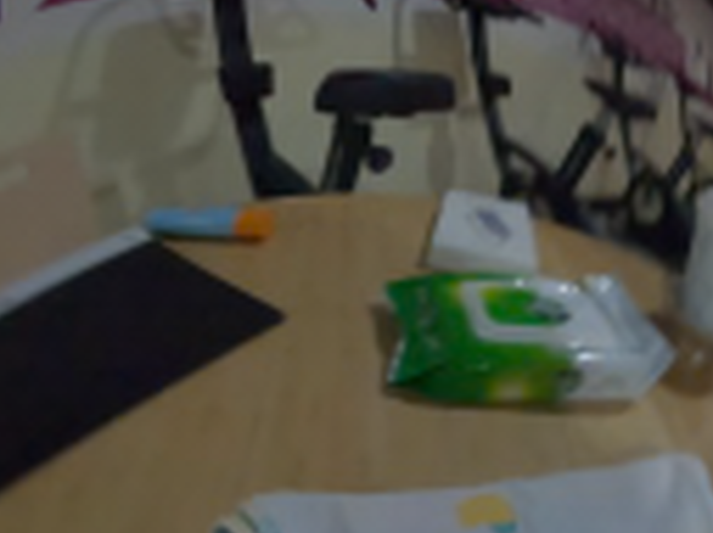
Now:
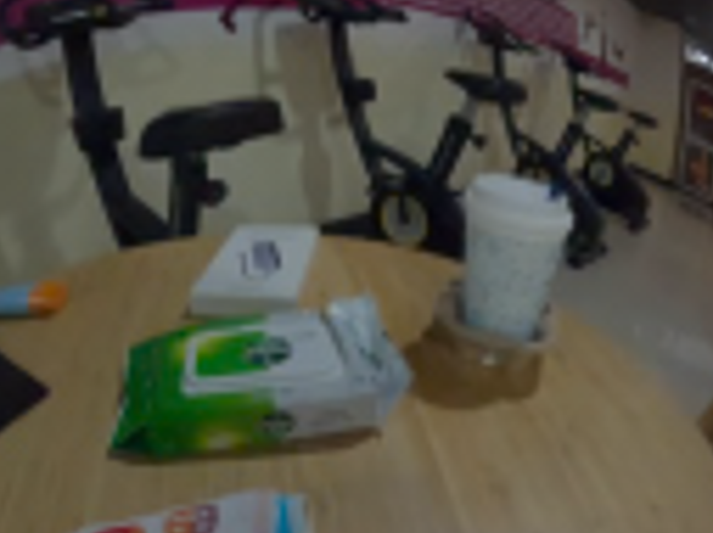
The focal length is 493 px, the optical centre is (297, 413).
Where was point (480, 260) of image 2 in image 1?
[708, 265]
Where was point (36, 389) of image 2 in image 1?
[269, 313]
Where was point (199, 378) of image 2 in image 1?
[493, 324]
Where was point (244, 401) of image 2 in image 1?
[541, 353]
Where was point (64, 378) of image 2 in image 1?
[299, 307]
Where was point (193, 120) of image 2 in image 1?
[375, 83]
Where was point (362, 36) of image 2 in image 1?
[499, 31]
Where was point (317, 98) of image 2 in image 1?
hidden
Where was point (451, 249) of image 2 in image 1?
hidden
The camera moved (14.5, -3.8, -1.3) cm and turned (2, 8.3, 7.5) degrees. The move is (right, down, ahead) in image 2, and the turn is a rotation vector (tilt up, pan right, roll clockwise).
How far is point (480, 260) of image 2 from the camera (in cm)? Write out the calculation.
Same point in image 1: (708, 265)
Lens distortion: too large to triangulate
Depth by eye ≈ 35.2 cm
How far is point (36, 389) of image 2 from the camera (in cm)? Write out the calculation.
Same point in image 1: (269, 313)
Lens distortion: too large to triangulate
Depth by eye ≈ 39.4 cm
